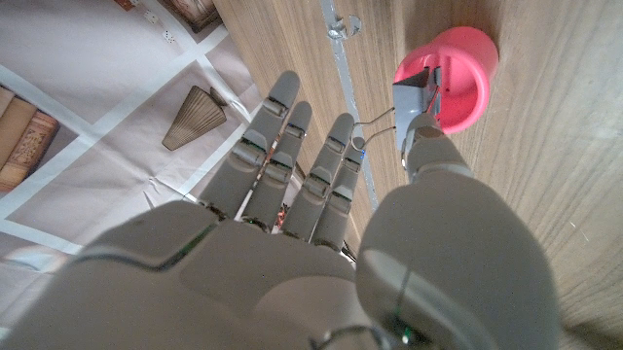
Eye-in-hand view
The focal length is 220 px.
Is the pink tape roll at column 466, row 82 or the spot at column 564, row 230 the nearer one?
pink tape roll at column 466, row 82

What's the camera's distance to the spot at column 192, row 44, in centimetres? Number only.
37.3

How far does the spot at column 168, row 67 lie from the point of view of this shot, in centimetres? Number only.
36.7

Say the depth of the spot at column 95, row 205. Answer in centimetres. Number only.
35.4

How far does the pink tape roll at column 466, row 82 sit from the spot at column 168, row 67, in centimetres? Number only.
43.1

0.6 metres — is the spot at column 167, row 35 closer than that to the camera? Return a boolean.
True

